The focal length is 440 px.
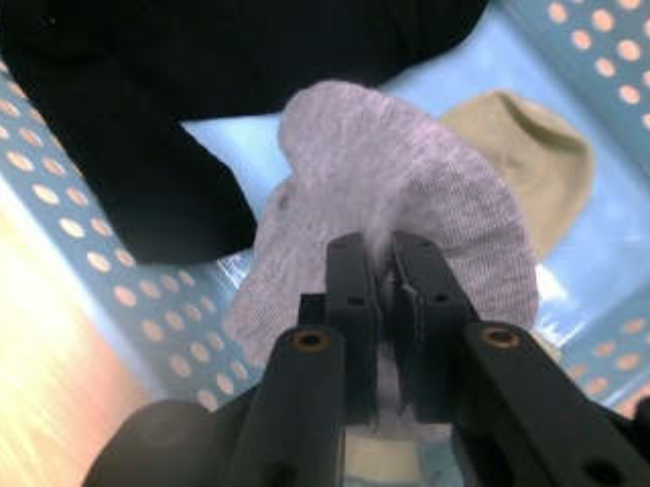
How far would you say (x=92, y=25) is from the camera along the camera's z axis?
7.99 inches

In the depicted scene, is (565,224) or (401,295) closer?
(401,295)

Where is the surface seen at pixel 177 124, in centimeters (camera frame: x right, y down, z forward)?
(-6.9, -5.6, 20.9)

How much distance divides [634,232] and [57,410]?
0.296m

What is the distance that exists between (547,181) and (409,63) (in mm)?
82

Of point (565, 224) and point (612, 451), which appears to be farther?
point (565, 224)

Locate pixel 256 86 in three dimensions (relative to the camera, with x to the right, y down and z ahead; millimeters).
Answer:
(-32, -74, 209)

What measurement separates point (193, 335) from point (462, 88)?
16.0 cm

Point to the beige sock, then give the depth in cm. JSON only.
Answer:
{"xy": [529, 153], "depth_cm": 19.6}

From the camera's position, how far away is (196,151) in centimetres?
20.8

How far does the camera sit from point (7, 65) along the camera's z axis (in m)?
0.192

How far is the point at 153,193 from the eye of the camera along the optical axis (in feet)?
0.619

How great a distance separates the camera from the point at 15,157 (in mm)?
155

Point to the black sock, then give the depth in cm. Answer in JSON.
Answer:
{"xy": [122, 130], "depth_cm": 19.5}

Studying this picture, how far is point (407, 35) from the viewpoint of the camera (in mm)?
190

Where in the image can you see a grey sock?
(397, 173)

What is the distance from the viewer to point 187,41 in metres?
0.209

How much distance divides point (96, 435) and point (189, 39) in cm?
20.3

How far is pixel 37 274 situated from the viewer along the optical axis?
23.1cm

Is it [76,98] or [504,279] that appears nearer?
[504,279]
